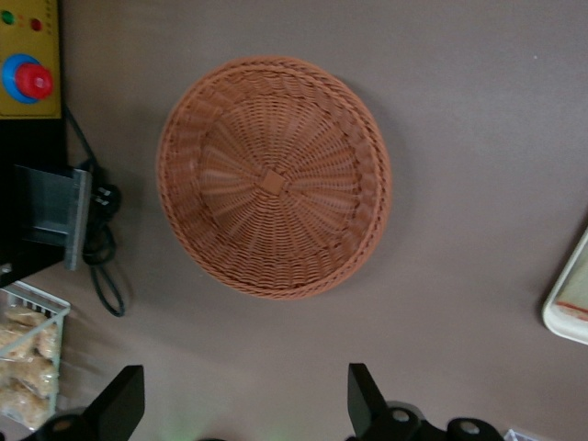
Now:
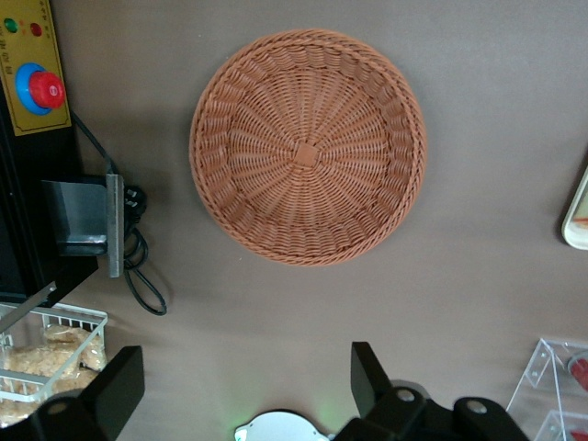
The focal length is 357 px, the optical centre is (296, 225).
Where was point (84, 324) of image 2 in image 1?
[47, 311]
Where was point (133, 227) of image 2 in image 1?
[104, 224]
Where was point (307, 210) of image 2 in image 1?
[269, 239]
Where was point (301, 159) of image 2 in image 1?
[267, 186]
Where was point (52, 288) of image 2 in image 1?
[6, 269]
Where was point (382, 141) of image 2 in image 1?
[352, 182]
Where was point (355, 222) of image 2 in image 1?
[315, 260]
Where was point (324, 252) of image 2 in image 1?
[277, 285]
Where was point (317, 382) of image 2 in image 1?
[262, 421]
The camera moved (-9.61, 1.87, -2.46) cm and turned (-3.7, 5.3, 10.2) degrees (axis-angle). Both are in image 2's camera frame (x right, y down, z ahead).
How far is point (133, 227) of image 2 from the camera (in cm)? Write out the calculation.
Match in image 1: (104, 224)
Lens distortion: small
Corrected for the turn = (104, 224) rotated by (3.7, -5.3, -10.2) degrees = (60, 239)
Shift in x = 60 - 133 = -73 px
Pixels from centre = 60 - 296 = -236 px
Depth = (focal length * move right - pixels from centre * move ahead) / shift = (357 * (-9.61) - (-236) * (-2.46)) / (-73) = (-3430.77 - 580.56) / (-73) = -4011.33 / (-73) = 54.9 cm
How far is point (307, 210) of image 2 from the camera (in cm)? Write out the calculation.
Match in image 1: (269, 239)
Lens distortion: small
Corrected for the turn = (269, 239) rotated by (3.7, -5.3, -10.2) degrees = (237, 224)
Shift in x = 237 - 307 = -70 px
Pixels from centre = 237 - 296 = -59 px
Depth = (focal length * move right - pixels from centre * move ahead) / shift = (357 * (-9.61) - (-59) * (-2.46)) / (-70) = (-3430.77 - 145.14) / (-70) = -3575.91 / (-70) = 51.1 cm
